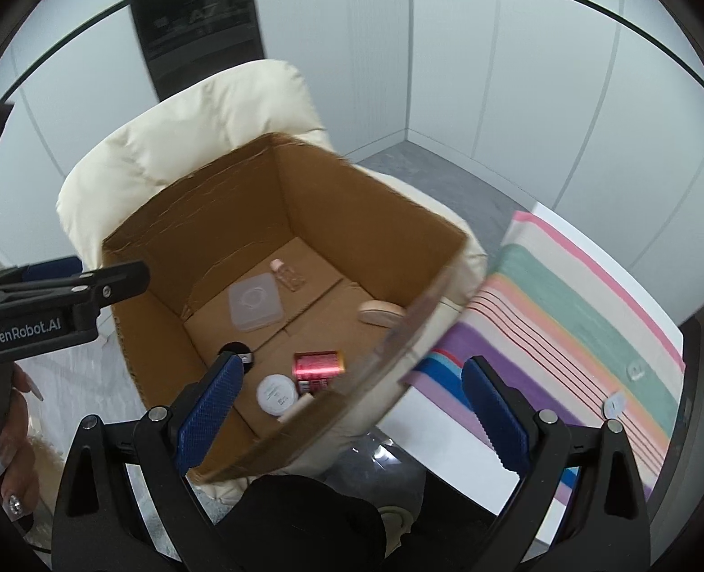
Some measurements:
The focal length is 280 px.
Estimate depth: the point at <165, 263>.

Roughly 13.0 in.

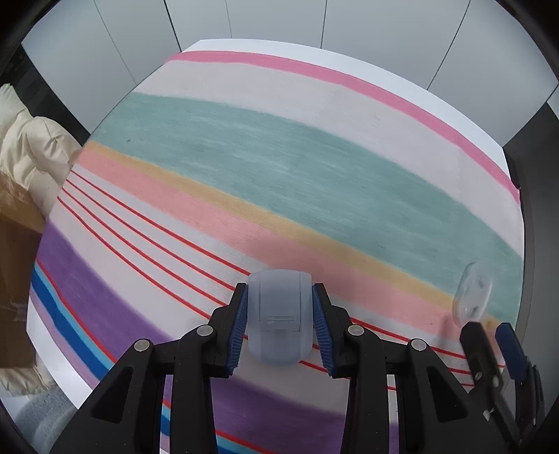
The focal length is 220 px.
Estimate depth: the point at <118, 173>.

Roughly 6.4 in.

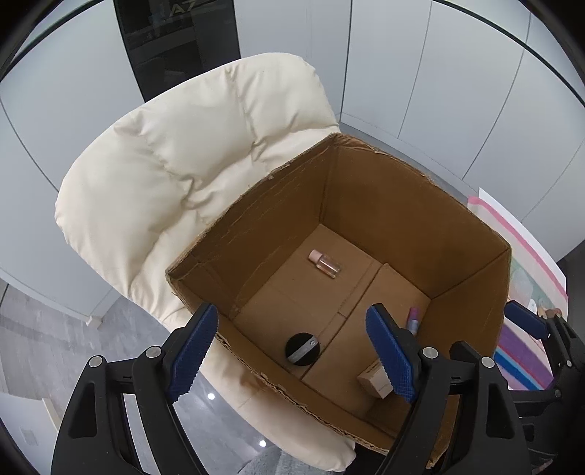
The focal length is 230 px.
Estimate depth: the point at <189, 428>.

Roughly 22.2 in.

